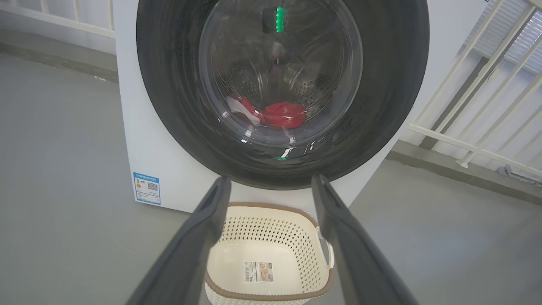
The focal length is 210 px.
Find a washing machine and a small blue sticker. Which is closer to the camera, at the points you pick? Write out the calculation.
Washing machine: pixel (277, 88), depth: about 48.9 cm
Small blue sticker: pixel (145, 182), depth: about 55.1 cm
Comparison: 48.9 < 55.1
Answer: washing machine
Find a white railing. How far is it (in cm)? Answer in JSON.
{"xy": [477, 148], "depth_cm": 148.1}
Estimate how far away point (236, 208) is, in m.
0.550
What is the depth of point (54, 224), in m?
0.503
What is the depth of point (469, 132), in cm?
145.5
